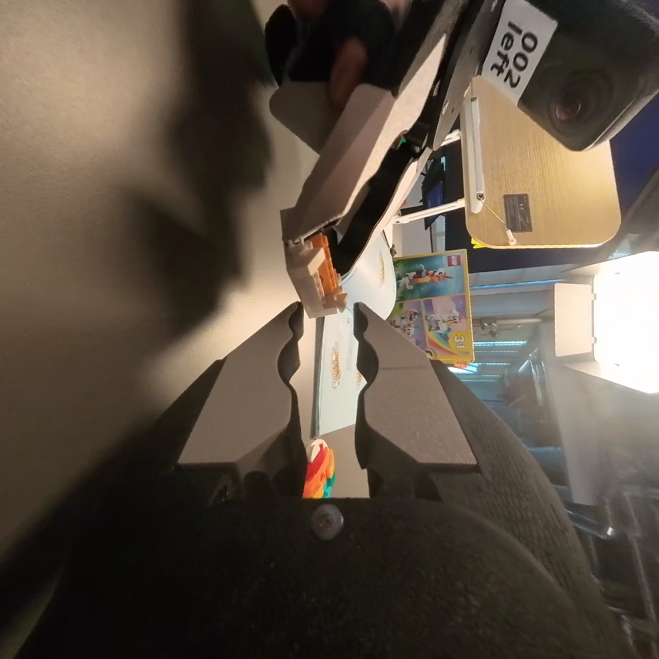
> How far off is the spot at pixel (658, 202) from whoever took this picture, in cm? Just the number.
139.3
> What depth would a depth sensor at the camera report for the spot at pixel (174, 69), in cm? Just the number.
11.4
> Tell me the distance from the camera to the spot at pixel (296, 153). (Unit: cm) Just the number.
21.2
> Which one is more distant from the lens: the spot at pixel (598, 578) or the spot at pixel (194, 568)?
spot at pixel (598, 578)
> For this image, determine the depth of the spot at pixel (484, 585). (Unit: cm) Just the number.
4.3
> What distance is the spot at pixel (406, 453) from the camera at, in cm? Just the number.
6.5
